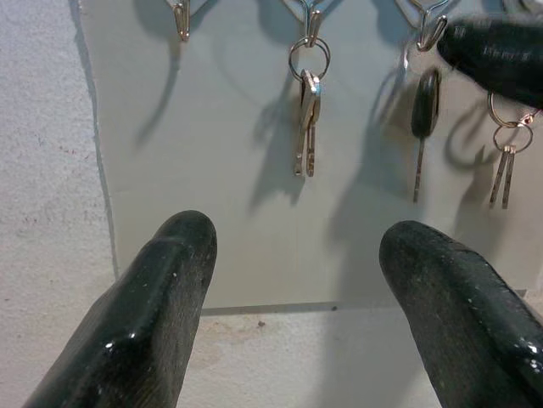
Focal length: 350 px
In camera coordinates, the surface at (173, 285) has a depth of 66 mm.
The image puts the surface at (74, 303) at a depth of 225 mm.
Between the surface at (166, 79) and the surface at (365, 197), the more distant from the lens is the surface at (365, 197).
